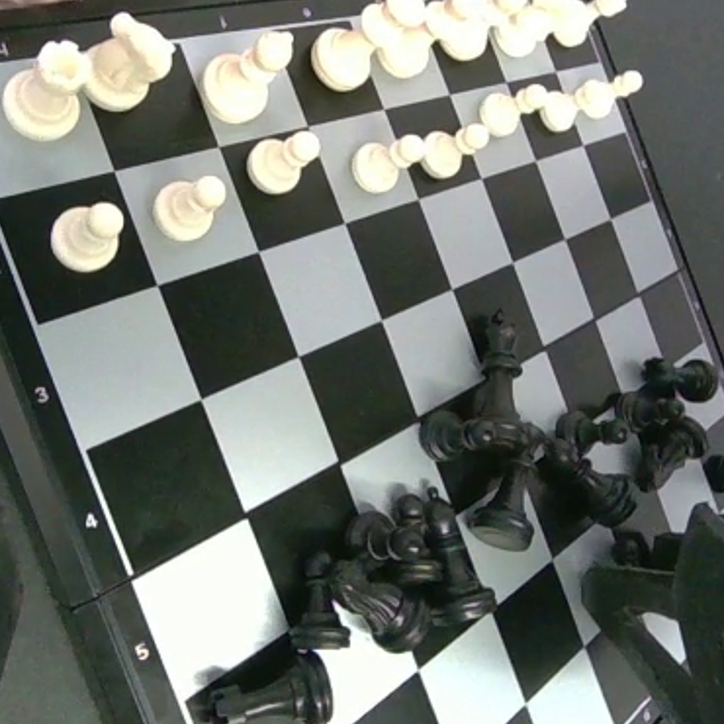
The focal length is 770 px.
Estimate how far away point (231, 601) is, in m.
0.193
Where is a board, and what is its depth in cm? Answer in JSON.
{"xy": [206, 400], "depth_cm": 20.0}
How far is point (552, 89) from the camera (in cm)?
30.4
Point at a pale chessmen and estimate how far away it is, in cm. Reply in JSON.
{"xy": [40, 96], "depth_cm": 17.9}
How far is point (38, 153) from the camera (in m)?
0.188
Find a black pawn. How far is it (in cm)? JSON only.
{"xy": [300, 697], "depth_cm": 18.5}
